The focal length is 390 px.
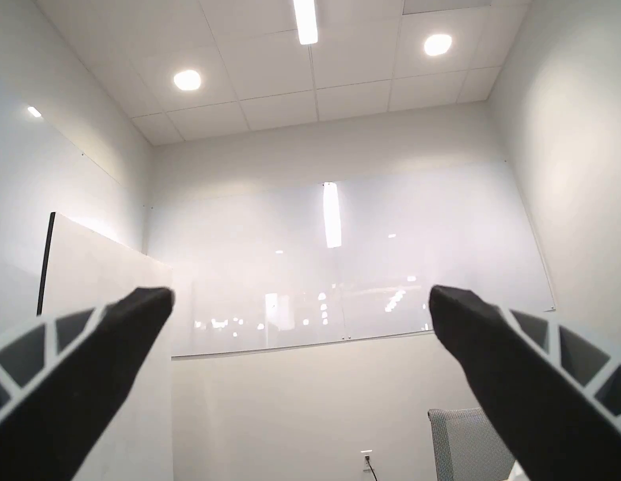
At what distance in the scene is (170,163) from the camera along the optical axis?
3318mm

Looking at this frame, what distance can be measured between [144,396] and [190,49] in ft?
7.205

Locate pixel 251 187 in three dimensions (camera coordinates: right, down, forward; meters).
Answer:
(-0.490, -0.430, 3.182)

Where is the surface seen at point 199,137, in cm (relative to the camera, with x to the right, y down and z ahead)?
(-98.9, -90.3, 331.7)

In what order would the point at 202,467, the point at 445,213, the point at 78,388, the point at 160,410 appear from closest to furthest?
the point at 78,388 → the point at 160,410 → the point at 202,467 → the point at 445,213

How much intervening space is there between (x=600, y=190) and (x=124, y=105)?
3.262 meters

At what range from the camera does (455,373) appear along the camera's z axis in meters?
2.608

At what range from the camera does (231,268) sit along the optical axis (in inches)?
117.55

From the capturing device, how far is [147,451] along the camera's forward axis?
2171mm

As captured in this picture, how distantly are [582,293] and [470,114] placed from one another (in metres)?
1.717

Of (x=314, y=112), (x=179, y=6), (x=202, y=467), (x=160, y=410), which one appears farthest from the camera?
(x=314, y=112)

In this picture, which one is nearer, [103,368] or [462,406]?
[103,368]

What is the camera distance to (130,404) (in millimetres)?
2096

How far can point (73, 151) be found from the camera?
2208 mm

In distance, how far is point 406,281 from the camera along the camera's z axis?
2.830 meters

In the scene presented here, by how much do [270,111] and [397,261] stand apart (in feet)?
5.189

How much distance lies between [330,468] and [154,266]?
1742 millimetres

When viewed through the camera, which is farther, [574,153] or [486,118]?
[486,118]

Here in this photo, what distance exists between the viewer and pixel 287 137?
329.6cm

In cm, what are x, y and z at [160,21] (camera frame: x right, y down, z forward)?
(-91.5, -132.0, 211.9)

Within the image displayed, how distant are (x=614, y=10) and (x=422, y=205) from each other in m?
1.791

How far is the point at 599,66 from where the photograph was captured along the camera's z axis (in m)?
1.745

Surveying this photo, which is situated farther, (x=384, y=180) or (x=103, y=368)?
(x=384, y=180)
